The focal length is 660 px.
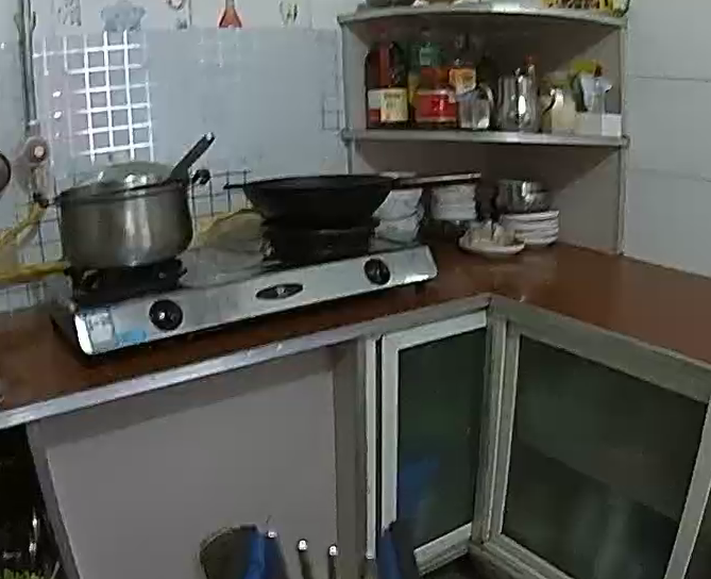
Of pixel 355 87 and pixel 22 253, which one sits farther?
pixel 355 87

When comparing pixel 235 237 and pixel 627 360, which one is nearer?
pixel 627 360

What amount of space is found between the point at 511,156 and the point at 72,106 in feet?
3.889

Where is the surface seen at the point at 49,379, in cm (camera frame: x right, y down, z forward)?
(-46.5, 12.8, 91.2)

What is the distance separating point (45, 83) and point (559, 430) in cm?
131.6

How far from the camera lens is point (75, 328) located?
93.9cm

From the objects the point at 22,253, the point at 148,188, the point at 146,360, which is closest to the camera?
the point at 146,360

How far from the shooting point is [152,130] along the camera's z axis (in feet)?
4.719

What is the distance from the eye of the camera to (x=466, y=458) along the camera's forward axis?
141.5 centimetres

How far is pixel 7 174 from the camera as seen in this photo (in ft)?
4.054

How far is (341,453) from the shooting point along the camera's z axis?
4.160 ft

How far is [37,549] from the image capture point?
1.132 m

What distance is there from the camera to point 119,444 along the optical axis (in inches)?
38.60

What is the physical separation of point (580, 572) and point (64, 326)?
3.772 ft

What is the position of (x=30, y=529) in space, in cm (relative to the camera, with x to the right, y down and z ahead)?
(-66.6, 47.7, 115.5)

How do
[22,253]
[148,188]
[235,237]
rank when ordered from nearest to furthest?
1. [148,188]
2. [22,253]
3. [235,237]

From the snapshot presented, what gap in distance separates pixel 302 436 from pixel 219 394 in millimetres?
208

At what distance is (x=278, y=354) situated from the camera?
3.460 feet

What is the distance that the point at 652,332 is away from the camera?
3.541 ft

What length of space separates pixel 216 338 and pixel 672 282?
3.397ft

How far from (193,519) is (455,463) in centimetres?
59.4

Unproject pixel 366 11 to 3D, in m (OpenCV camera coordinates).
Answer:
(0.034, -0.720, 1.587)
